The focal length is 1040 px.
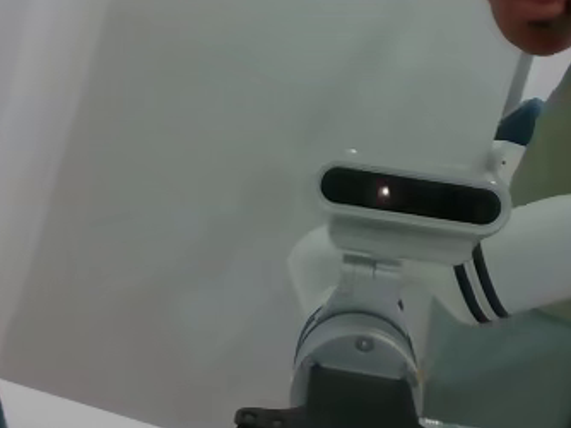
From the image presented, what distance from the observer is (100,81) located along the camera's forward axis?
1.62 meters

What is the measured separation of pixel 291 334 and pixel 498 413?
2.569ft

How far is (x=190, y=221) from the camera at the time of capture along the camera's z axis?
5.449 ft

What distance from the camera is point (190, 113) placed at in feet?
5.39

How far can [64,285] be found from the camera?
165.4 centimetres

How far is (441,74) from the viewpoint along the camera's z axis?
1.67 meters

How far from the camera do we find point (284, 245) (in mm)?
1679

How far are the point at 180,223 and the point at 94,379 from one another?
284 mm

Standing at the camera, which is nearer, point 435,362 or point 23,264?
point 435,362

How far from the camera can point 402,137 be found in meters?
1.68

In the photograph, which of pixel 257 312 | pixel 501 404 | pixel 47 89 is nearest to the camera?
pixel 501 404

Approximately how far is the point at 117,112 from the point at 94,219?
0.570 ft

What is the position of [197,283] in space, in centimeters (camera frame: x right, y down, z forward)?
(-14.1, 11.1, 167.3)

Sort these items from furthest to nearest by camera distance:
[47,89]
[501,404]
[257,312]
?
[257,312]
[47,89]
[501,404]

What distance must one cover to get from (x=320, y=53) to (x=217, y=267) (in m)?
0.38

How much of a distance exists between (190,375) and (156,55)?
0.52 metres

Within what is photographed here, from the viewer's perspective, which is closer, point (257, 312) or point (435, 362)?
point (435, 362)

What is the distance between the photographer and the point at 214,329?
1684 mm

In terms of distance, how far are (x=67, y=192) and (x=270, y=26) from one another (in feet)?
1.35

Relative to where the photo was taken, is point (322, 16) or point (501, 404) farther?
point (322, 16)

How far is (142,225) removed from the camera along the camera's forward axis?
1654mm

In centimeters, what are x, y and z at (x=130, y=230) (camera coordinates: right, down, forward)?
(-24.5, 2.6, 165.4)

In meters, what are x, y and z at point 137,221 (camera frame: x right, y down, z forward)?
(-0.234, 0.012, 1.653)
